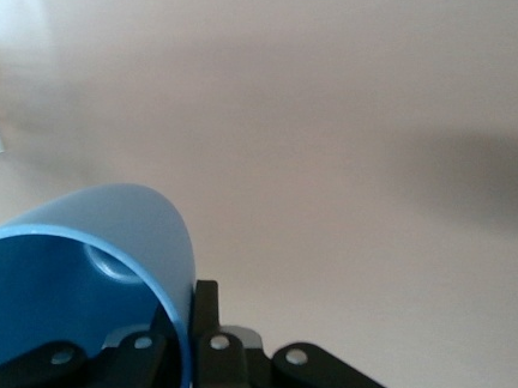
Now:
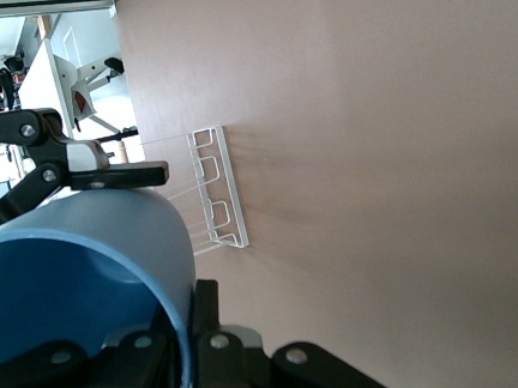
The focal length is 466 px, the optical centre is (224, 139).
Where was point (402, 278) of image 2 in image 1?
[100, 175]
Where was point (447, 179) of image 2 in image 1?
[116, 103]
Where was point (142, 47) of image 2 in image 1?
out of view
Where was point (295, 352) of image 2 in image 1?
on the gripper
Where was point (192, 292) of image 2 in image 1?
on the gripper
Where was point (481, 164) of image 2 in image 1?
[132, 94]
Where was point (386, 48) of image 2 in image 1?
out of view
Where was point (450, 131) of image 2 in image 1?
[114, 67]
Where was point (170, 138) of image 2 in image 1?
out of view
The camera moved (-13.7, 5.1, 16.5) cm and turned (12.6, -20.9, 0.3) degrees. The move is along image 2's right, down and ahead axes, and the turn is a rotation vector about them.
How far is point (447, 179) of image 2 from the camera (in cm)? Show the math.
Match in image 1: (116, 103)
Lens distortion: small
Without the rotation = (116, 103) rotated by (-12.6, 20.9, -0.3) degrees = (289, 207)
Parallax in x = 289 - 447 = -158 px
Pixels from centre = 289 - 224 = 65 px
Depth = (focal length * move right - pixels from centre * move ahead) / parallax = (466 * (-13.7) - 65 * 16.5) / (-158) = (-6384.2 - 1072.5) / (-158) = -7456.7 / (-158) = 47.2 cm
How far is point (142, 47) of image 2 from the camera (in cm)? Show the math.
Match in image 1: out of view, so can't triangulate
Depth ≈ 111.1 cm
